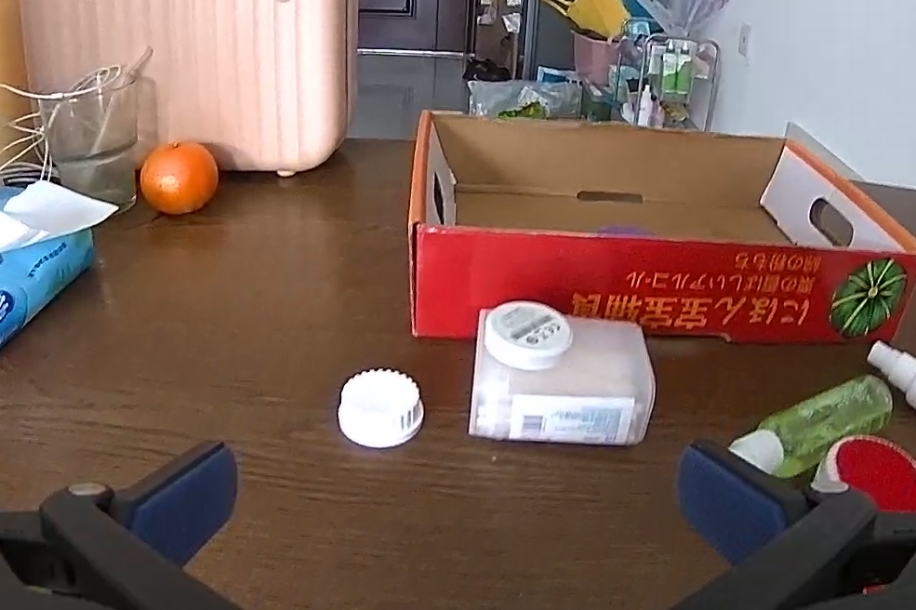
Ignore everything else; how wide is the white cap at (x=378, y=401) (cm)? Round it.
4 centimetres

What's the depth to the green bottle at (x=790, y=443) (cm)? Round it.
29 centimetres

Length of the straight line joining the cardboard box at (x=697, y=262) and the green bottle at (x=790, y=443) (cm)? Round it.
12 centimetres

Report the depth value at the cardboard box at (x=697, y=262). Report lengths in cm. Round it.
37 centimetres

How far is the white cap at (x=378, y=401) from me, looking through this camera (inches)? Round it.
13 inches

